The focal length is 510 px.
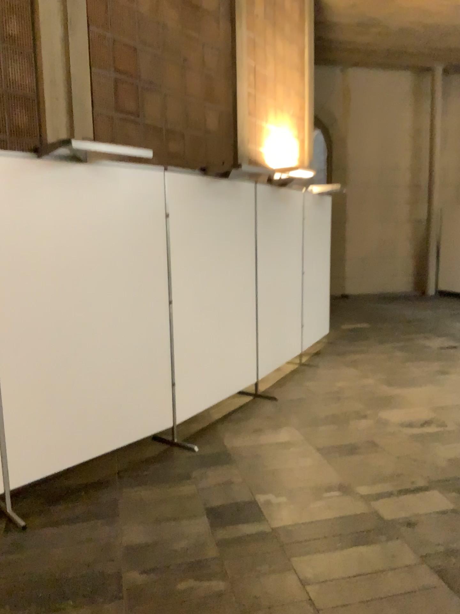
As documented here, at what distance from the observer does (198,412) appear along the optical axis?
4.01 meters

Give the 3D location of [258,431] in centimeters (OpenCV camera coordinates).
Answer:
(21, 96, 390)

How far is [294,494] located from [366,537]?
1.73 feet

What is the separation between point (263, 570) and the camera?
7.62ft

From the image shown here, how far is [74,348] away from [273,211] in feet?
8.24

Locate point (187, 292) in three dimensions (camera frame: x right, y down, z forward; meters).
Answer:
(-0.32, -0.09, 3.76)

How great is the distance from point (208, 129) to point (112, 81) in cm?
111

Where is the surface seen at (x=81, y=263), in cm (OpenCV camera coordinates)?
(-88, -24, 303)

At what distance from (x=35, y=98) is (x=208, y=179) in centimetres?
136

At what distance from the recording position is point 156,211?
135 inches

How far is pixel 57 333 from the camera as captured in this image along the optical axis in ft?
9.70

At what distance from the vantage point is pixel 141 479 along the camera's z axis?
3199 millimetres

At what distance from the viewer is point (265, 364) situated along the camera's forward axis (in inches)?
195

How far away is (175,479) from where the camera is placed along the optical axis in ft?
10.5

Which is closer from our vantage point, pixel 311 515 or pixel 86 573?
pixel 86 573

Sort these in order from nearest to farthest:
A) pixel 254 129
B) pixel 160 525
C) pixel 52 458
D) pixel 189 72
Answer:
pixel 160 525, pixel 52 458, pixel 189 72, pixel 254 129

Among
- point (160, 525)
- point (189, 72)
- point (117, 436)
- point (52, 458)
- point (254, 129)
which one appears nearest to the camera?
point (160, 525)

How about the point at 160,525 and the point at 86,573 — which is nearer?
the point at 86,573

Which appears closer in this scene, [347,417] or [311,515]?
[311,515]

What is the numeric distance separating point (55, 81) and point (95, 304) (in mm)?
1358

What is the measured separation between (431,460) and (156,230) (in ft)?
7.79

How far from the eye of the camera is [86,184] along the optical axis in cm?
301

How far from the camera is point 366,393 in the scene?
184 inches
